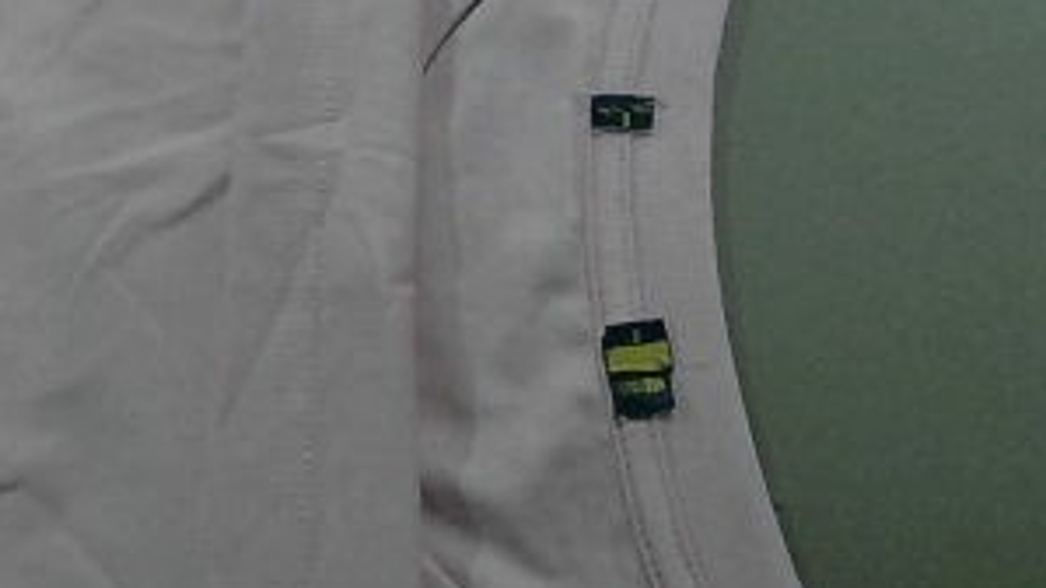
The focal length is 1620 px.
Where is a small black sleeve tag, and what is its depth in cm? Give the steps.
Location: (634, 351)
Opposite edges: (633, 325), (648, 415)
Span in pixels = √((648 − 633)² + (415 − 325)²) = 91 px
Physical span ≈ 1.7 cm
Depth = focal length × physical span ÷ span in pixels = 1620 × 1.7 ÷ 91 = 30.3 cm
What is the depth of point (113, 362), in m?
0.32
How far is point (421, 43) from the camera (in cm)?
33.0
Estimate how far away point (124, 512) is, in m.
0.31
